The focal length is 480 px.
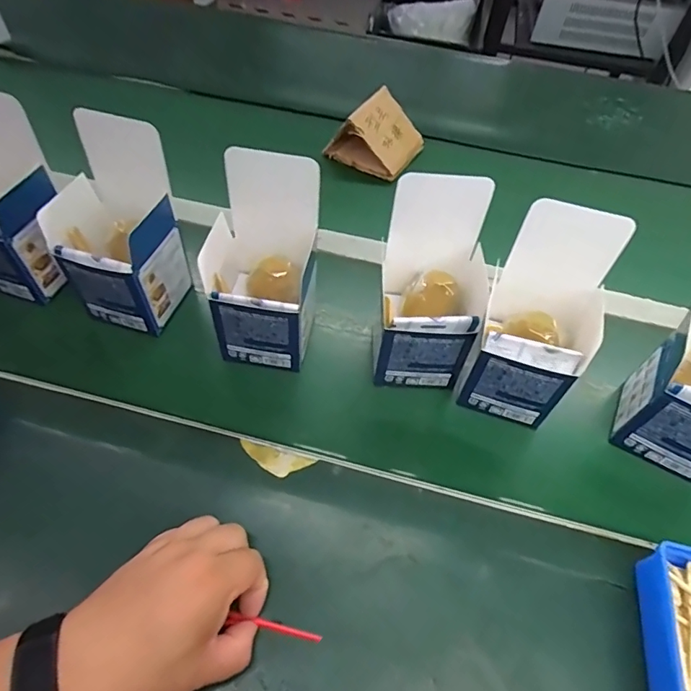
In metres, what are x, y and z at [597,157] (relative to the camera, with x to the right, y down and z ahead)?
(0.397, -0.296, 0.755)

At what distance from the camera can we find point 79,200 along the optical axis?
44.2cm

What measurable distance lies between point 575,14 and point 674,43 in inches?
14.53

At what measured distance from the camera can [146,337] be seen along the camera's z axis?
48.9 centimetres

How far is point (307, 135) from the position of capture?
0.993 m

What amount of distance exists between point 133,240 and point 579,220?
14.47 inches

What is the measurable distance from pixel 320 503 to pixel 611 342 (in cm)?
45.4

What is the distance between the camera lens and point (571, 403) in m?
0.639

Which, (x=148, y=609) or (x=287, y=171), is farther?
(x=287, y=171)

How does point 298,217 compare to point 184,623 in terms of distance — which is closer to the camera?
point 184,623

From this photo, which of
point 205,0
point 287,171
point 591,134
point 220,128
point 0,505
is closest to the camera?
point 287,171

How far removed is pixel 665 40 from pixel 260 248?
202.4 cm

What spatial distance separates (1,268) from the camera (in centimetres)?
46.8

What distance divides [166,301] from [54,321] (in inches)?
6.51

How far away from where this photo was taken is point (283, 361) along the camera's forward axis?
47.3 cm

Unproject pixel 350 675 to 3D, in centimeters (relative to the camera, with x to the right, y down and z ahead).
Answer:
(0.3, 23.3, 33.9)

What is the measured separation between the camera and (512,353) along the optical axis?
0.408m

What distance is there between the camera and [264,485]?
16.39 inches

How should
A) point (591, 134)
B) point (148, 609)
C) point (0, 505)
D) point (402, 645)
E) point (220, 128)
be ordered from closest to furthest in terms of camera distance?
point (148, 609)
point (402, 645)
point (0, 505)
point (591, 134)
point (220, 128)

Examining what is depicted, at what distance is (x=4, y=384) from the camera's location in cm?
42.8

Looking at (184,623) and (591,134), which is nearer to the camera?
(184,623)

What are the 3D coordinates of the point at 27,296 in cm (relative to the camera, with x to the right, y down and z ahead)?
(-33.8, -5.3, 50.9)

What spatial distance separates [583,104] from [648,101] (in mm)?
136
